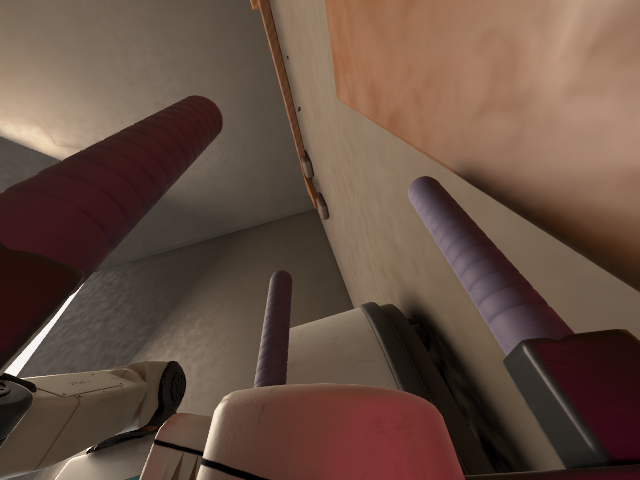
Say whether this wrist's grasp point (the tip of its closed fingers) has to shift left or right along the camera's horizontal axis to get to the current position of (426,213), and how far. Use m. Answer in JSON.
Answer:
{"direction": "right", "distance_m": 0.058}

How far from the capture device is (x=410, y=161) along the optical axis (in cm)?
27.3

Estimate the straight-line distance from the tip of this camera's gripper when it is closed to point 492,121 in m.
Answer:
0.095

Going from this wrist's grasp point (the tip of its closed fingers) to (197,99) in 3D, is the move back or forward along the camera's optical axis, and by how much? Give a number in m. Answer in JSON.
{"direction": "back", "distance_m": 0.051}

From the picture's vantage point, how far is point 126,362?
1.575 metres

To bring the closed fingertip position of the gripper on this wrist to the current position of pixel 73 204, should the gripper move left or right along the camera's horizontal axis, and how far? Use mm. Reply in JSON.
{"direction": "left", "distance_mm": 34}

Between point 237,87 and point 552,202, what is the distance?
2.072 m

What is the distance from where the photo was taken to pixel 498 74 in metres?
0.085

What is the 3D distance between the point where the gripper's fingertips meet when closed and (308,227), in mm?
2147

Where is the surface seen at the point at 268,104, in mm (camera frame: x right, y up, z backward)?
(-405, 1067, -1793)

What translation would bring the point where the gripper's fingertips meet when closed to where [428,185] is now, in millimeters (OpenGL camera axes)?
(63, 6, 23)

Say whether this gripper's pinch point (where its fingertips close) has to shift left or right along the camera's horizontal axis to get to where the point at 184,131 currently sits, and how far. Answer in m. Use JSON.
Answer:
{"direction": "left", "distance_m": 0.034}

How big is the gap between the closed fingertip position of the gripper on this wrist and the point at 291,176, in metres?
2.171

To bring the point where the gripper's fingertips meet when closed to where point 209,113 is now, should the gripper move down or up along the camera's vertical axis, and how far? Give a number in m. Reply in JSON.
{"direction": "up", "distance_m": 0.028}

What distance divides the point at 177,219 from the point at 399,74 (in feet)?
8.386

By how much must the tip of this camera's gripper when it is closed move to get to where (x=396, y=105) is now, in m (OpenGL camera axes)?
(0.062, 0.074, -0.023)

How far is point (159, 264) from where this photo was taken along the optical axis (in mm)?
2308

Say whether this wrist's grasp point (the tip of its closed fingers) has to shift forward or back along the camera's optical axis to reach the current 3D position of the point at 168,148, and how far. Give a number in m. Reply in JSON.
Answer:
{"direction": "back", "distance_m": 0.077}

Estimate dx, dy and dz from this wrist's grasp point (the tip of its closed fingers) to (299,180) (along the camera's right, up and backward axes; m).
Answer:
(-0.195, 0.567, -2.115)

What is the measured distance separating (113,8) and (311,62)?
1.601 meters
